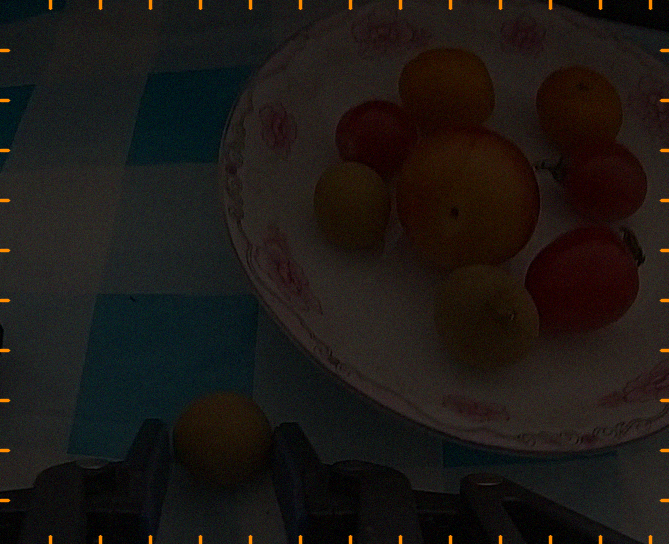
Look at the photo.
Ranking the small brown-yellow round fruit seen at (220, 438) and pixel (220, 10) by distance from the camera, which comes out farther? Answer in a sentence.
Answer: Of the two, the small brown-yellow round fruit seen at (220, 438) and pixel (220, 10), the farther is pixel (220, 10).
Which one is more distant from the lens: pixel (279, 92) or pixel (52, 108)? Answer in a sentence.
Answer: Measured from the camera, the farther of pixel (279, 92) and pixel (52, 108) is pixel (52, 108).
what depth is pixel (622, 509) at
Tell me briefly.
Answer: In camera coordinates, pixel (622, 509) has a depth of 15.6 cm.
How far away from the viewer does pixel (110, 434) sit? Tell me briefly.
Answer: Pixel (110, 434) is at a depth of 16.8 cm.
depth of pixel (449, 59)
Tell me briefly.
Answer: The range from the camera to pixel (449, 59) is 19.8 cm.
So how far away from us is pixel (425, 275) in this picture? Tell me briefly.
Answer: From the lens, pixel (425, 275) is about 18.7 cm away.
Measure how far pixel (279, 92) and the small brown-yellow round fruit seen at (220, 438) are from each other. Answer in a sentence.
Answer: The segment joining pixel (279, 92) and the small brown-yellow round fruit seen at (220, 438) has a length of 12.2 cm.
